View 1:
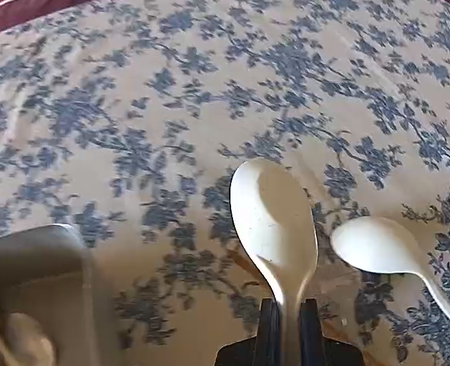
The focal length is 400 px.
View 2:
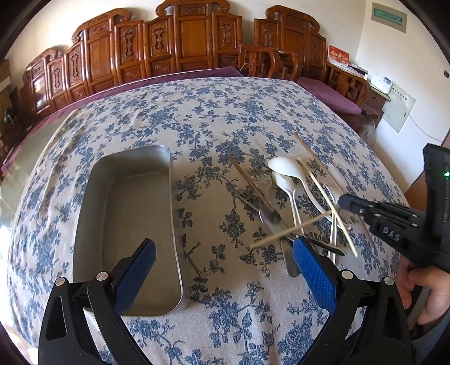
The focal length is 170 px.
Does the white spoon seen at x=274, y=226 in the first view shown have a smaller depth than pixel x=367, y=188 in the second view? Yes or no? Yes.
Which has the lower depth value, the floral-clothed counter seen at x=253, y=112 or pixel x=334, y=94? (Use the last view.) floral-clothed counter seen at x=253, y=112
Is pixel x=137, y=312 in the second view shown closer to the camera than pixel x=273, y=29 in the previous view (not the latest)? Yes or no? Yes.
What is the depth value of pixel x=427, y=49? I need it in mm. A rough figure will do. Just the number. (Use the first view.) 420
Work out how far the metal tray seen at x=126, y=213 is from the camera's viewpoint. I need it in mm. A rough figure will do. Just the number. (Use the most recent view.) 214
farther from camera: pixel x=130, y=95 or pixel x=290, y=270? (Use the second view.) pixel x=130, y=95
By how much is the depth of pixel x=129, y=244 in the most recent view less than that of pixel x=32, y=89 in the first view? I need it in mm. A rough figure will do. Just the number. 224
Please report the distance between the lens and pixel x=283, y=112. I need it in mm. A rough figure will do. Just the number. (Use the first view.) 348
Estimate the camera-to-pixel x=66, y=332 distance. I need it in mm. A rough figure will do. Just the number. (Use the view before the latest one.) 228
